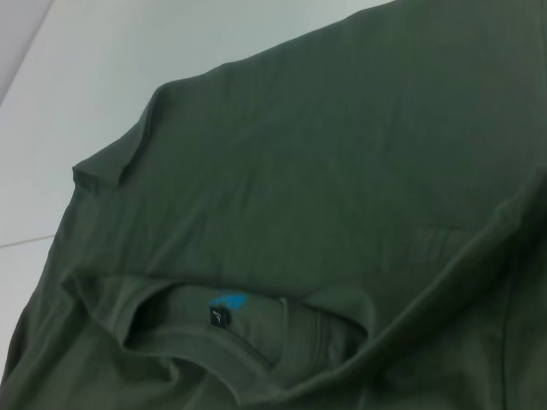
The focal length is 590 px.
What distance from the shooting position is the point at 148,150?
638 millimetres

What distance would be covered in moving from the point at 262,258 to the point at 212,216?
0.082m

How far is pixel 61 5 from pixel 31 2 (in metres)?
0.053

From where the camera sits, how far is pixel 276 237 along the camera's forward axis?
1.509 ft

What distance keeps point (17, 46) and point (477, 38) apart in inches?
33.21

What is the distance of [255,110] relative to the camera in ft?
1.839

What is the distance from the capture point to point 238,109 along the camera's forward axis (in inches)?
22.80

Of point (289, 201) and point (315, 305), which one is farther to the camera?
point (289, 201)

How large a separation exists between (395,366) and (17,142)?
702 millimetres

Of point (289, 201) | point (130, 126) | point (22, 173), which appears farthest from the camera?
point (22, 173)

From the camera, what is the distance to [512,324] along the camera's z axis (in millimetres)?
320

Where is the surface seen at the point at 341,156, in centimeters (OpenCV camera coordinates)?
(5.3, -3.8, 46.4)

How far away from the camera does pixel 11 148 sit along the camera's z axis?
86.4cm

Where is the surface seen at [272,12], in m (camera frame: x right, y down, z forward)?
(-0.001, -0.204, 0.635)

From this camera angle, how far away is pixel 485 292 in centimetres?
33.2

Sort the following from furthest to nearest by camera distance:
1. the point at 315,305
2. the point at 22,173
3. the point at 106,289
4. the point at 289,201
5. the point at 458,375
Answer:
the point at 22,173, the point at 106,289, the point at 289,201, the point at 315,305, the point at 458,375

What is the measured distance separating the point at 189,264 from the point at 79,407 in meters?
0.143

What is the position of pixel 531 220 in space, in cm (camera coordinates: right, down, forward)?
(13.4, 0.8, 31.1)

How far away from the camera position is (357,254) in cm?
40.6

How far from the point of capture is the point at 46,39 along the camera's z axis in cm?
101.4

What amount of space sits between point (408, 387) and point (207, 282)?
0.645 ft

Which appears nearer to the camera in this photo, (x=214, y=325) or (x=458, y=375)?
(x=458, y=375)

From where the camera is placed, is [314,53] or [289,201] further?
[314,53]
